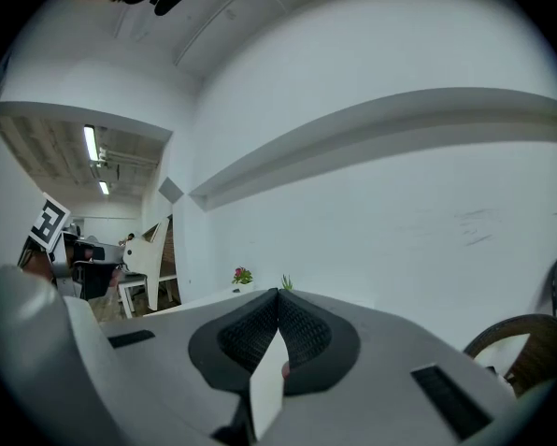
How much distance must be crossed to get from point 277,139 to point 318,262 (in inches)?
23.52

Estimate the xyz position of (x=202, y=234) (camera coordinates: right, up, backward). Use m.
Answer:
(-0.688, -0.105, -1.183)

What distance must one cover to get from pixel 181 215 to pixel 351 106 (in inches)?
55.03

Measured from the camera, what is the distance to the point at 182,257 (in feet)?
3.648

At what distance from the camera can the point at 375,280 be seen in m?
0.495

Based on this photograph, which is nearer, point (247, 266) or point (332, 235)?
point (332, 235)

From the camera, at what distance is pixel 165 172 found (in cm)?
104.1

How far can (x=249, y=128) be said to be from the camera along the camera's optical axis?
67.6 cm

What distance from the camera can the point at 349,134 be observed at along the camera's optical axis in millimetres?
549

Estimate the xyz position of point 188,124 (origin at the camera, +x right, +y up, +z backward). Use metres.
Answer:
(-0.975, 1.057, -1.175)

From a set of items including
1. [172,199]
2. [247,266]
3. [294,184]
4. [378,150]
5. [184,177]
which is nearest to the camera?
[378,150]

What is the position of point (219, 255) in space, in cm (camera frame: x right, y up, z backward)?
(-48.1, -26.9, -108.5)

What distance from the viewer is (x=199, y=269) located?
1.119m

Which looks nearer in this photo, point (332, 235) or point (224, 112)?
point (332, 235)

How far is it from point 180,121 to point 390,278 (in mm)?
2081

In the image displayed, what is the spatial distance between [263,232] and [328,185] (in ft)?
1.455

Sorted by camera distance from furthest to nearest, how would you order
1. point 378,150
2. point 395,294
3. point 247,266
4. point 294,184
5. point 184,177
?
point 184,177
point 247,266
point 294,184
point 378,150
point 395,294

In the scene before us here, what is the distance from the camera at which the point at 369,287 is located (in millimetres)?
506

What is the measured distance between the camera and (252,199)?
878 mm

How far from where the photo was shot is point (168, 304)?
79.22 inches

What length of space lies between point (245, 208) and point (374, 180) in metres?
0.741

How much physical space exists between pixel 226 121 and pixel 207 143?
0.247 m

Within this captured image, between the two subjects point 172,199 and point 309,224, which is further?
point 172,199
